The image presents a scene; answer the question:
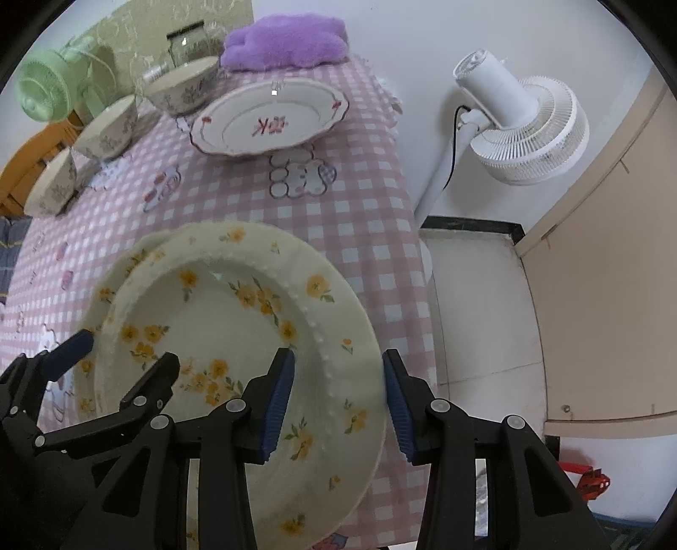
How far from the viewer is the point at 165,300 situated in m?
0.141

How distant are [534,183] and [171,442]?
0.554 meters

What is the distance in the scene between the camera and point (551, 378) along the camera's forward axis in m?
0.784

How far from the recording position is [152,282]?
0.446ft

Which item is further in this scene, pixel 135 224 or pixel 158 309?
pixel 135 224

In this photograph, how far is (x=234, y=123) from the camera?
10.05 inches

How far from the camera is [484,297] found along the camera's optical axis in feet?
3.155

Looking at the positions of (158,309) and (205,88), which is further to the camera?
(205,88)

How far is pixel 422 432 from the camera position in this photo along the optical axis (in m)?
0.068

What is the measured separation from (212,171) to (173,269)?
0.484ft

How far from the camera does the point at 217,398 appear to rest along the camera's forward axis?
0.137 m

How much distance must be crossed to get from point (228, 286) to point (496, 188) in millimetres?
979

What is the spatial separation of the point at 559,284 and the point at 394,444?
3.504ft

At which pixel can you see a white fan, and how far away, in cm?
(520, 127), 31.5 cm

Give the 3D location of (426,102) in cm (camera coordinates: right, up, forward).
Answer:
(22.2, 46.3, 49.2)

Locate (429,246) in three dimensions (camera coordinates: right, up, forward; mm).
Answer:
(389, 182, 1036)

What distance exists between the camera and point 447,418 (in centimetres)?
6.9

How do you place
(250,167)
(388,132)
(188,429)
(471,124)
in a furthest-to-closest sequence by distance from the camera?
(471,124), (388,132), (250,167), (188,429)
